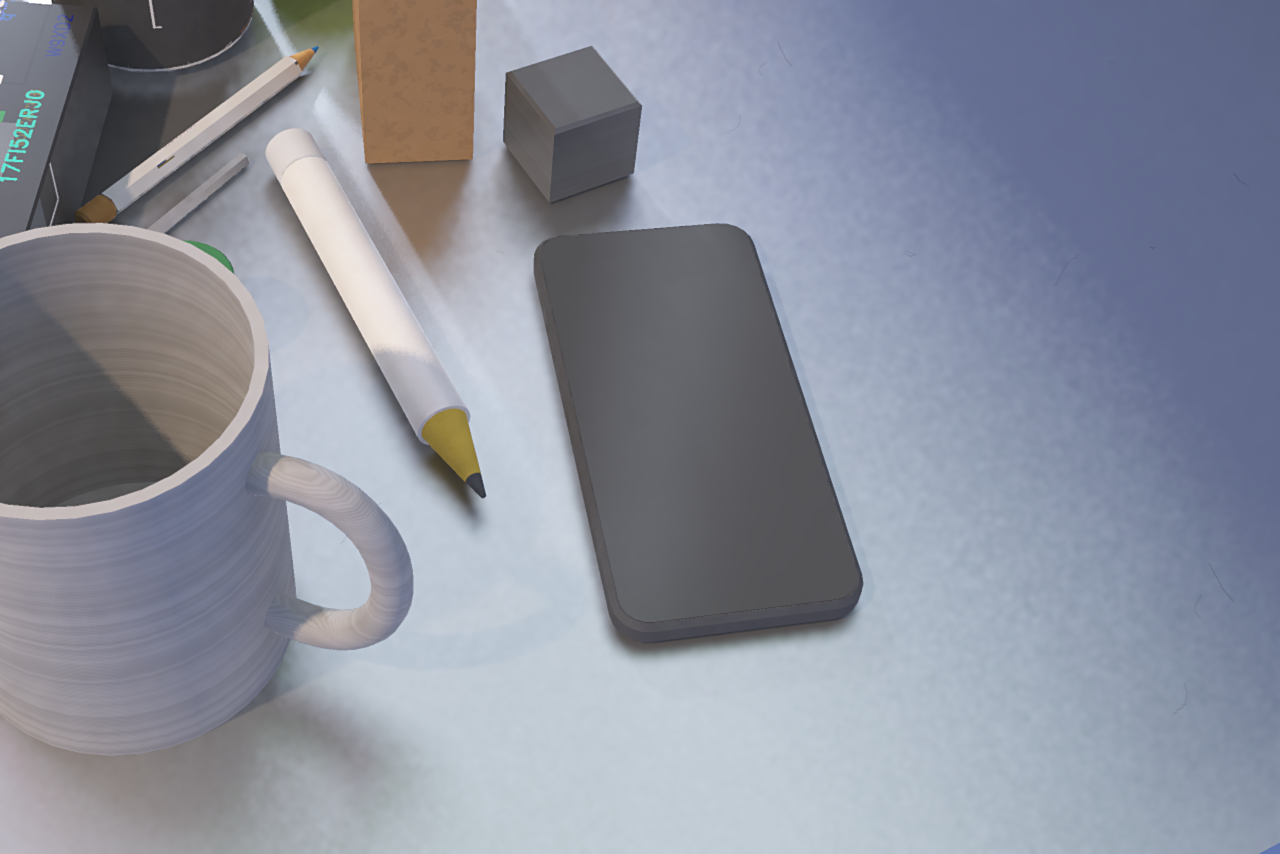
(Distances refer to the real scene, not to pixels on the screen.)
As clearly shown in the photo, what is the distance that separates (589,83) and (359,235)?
0.293 feet

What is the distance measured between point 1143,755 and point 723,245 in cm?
19.8

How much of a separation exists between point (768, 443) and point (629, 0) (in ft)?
0.683

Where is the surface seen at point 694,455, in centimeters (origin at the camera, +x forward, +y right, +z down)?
(49.8, 1.5, 0.8)

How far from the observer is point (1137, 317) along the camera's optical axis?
559 mm

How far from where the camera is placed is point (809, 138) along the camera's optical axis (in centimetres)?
59.6

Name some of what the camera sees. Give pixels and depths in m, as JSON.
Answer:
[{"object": "block", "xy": [571, 123], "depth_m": 0.543}, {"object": "pencil", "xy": [193, 140], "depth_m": 0.558}]

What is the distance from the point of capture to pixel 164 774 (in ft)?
1.418

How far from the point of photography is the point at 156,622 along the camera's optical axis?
39.4 centimetres

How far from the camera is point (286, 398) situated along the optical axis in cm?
50.7

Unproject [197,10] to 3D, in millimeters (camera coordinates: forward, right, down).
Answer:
(569, -143, -134)

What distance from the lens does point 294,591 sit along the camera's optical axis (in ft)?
1.505

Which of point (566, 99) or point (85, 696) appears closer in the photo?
point (85, 696)

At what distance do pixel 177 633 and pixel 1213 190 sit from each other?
0.381m

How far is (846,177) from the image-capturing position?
58.6cm

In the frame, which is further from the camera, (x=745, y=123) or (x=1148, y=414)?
(x=745, y=123)

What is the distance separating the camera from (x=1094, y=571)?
19.52 inches

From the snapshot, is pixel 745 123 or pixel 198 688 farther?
pixel 745 123
